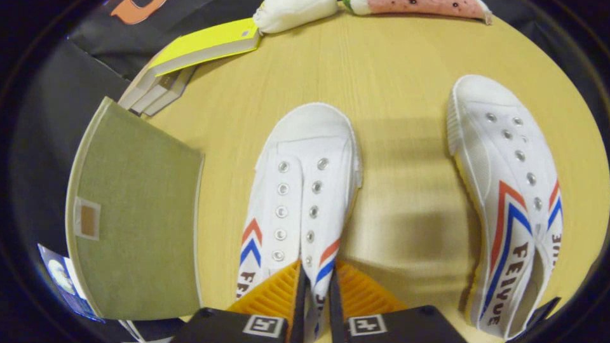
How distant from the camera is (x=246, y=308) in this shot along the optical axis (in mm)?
75

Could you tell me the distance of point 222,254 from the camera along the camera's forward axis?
0.665ft

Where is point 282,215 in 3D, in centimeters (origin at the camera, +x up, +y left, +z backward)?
(-3.5, 1.6, -13.7)

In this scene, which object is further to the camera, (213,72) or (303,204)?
(213,72)

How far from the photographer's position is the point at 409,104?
174 millimetres

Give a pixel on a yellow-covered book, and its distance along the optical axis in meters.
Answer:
(206,46), 0.302 meters

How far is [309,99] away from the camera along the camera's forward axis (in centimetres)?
23.0

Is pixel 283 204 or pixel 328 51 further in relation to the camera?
pixel 328 51

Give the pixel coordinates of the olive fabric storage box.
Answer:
(135, 218)

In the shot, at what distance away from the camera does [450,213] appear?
12.7 centimetres

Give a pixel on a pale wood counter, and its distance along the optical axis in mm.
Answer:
(389,60), 207 mm

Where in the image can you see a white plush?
(295,4)

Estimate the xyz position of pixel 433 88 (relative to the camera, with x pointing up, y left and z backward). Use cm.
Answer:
(10.4, -13.4, -16.9)

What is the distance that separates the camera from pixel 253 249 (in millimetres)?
137

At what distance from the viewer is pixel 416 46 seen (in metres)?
0.20

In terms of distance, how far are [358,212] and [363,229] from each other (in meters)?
0.02

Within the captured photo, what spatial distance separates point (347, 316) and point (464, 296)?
12.3 centimetres

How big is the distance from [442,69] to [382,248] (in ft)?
0.78

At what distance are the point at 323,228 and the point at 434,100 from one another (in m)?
0.18

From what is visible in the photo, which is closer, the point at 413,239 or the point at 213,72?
the point at 413,239

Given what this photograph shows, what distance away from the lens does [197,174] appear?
252 millimetres
